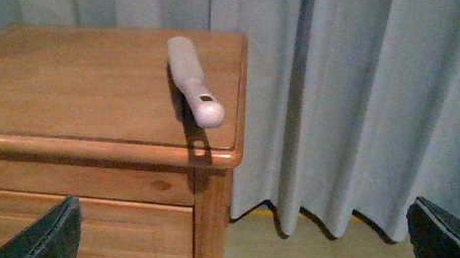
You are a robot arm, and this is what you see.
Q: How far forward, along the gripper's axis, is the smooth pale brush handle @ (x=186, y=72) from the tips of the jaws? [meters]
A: 0.338 m
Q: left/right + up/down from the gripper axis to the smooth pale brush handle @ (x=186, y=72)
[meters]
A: 0.033 m left; 0.107 m down
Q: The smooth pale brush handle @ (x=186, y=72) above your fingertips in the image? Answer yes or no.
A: Yes
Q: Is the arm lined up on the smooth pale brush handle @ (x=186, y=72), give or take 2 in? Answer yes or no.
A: No
